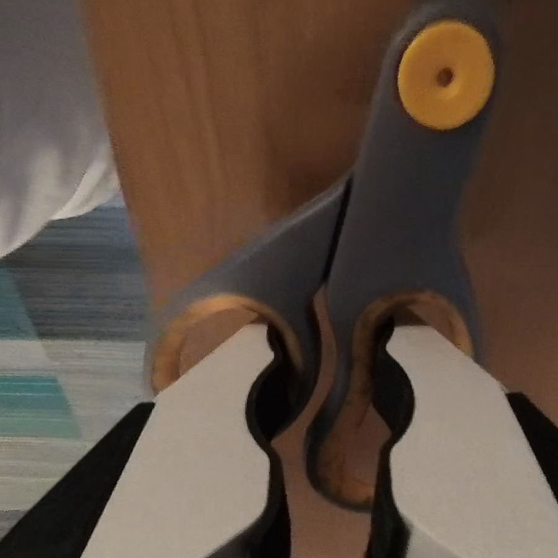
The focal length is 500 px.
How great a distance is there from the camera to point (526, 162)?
0.128 metres

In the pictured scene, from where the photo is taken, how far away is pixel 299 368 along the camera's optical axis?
11.5 centimetres

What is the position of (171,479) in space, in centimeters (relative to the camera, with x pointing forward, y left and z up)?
(7.7, 1.6, -3.2)

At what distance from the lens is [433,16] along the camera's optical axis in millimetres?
91

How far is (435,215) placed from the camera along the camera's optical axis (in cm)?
10.2

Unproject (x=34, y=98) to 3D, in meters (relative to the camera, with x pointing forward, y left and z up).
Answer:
(0.238, 0.100, 0.074)

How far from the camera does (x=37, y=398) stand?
1.861 metres

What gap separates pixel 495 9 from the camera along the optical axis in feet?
0.288

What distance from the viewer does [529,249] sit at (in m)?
0.138

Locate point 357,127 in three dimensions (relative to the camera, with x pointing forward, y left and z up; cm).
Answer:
(13.0, -2.1, 3.7)

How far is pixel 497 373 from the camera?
0.160 m

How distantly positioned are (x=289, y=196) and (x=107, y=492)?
9.0cm

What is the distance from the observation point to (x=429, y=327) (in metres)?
0.111
